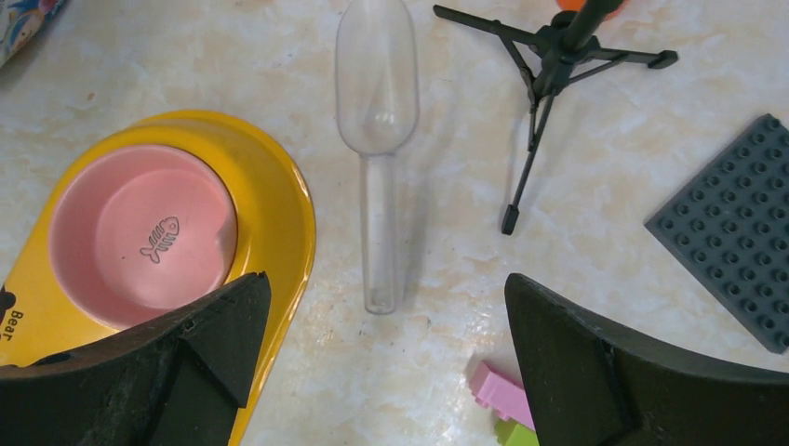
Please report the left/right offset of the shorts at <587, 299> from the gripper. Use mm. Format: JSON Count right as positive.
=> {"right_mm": null}
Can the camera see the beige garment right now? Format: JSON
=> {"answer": false}
